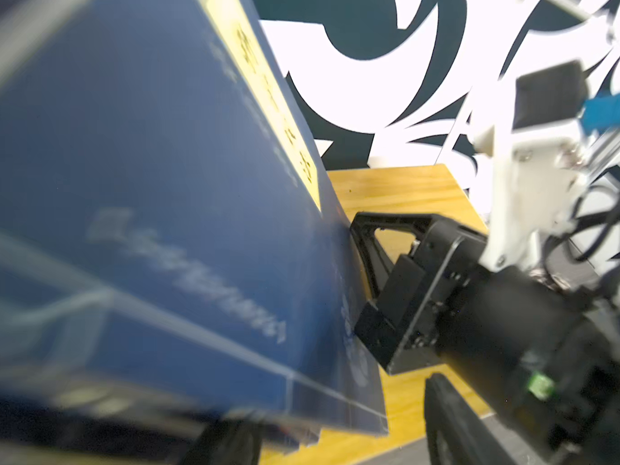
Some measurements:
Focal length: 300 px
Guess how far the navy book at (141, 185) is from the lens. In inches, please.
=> 2.2
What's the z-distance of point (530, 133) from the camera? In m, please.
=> 0.121
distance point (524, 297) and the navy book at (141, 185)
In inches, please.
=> 5.4
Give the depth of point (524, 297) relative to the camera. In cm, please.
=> 11.7
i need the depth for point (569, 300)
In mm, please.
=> 110
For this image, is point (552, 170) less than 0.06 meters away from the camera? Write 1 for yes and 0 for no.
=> 0
